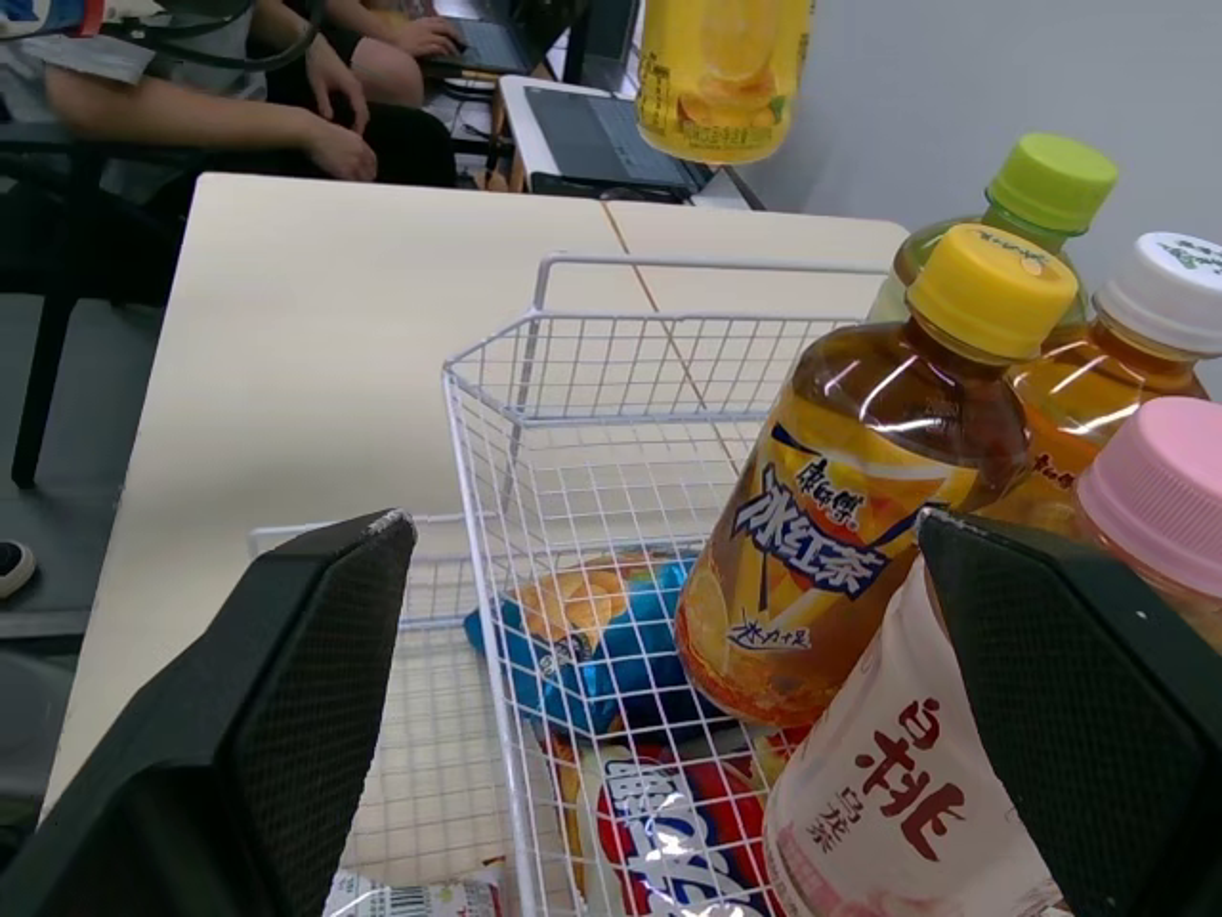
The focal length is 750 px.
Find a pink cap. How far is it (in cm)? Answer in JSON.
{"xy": [1152, 488], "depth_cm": 12.2}
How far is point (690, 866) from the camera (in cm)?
24.6
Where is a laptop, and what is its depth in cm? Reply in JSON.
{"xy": [625, 163], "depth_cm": 124.5}
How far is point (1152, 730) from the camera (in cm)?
6.2
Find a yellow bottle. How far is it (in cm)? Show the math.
Location: (722, 62)
Opposite edges: (640, 82), (799, 82)
Size in the image = 799 - 640 = 159 px
Real size ≈ 6.3 cm
Distance from the camera = focal length × real size / size in the image = 750 × 6.3 / 159 = 29.7 cm
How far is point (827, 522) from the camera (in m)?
0.197
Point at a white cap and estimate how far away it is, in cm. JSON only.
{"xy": [1165, 295], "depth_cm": 18.4}
